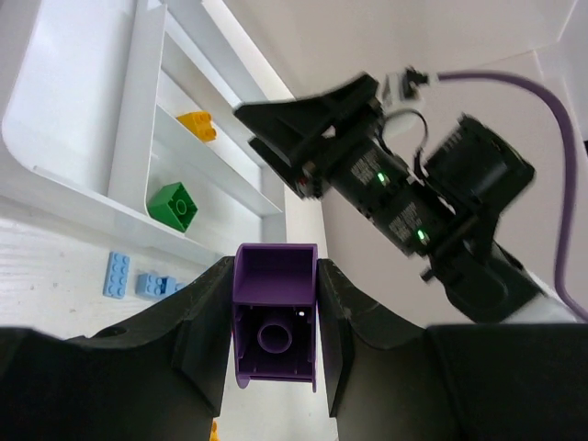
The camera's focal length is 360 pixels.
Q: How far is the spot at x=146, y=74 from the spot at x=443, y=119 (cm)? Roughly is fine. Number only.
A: 70
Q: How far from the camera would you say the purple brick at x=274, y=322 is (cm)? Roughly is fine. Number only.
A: 14
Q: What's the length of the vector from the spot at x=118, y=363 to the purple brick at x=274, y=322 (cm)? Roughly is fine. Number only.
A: 9
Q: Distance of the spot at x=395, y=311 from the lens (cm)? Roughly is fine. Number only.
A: 78
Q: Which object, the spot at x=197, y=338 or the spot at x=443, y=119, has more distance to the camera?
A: spot at x=443, y=119
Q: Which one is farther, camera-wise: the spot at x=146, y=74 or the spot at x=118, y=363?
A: spot at x=146, y=74
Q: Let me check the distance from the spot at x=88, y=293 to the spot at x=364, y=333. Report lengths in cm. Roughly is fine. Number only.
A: 23
